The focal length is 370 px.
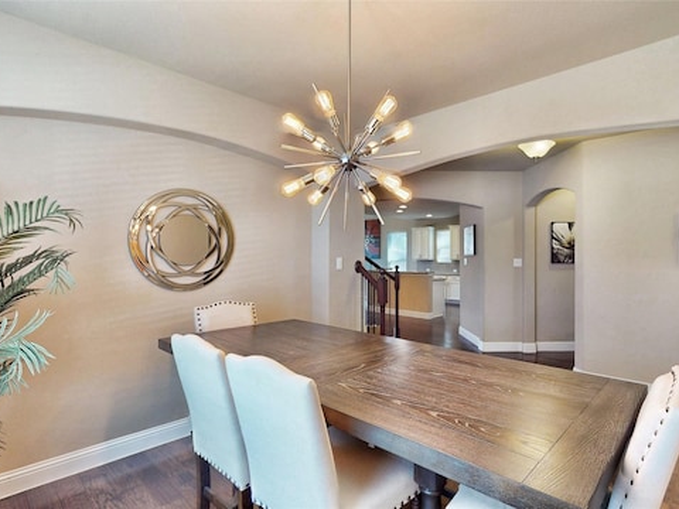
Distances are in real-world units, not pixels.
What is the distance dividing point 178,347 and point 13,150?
1650 millimetres

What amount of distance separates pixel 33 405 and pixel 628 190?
4929 mm

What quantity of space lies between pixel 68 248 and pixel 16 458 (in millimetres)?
1242

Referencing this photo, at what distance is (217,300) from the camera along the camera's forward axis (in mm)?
3133

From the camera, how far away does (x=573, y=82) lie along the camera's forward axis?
93.1 inches

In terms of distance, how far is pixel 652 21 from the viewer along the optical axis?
73.4 inches

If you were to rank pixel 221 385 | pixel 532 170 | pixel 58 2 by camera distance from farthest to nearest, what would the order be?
pixel 532 170 → pixel 58 2 → pixel 221 385

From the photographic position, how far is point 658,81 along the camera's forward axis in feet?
6.73

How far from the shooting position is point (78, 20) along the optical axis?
6.94 feet

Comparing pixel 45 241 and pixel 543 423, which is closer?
pixel 543 423

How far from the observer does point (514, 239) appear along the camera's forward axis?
195 inches

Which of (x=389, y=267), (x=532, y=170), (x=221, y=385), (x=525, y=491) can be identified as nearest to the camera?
(x=525, y=491)

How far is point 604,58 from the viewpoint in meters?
2.23

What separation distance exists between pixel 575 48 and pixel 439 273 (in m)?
7.59

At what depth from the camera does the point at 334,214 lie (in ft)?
12.4

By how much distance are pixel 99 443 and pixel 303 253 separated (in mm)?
2123

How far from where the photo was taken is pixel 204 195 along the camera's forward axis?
9.94 ft

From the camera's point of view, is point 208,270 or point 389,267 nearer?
point 208,270

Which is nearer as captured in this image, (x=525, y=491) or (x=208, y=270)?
(x=525, y=491)

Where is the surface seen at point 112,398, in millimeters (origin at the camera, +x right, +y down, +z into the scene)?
(-1520, 969, 2617)

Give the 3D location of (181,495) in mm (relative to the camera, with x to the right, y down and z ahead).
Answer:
(-886, 1369, 2175)

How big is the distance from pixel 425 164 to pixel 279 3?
1808 millimetres

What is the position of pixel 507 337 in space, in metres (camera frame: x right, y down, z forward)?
(2.33, 1.14, 4.99)
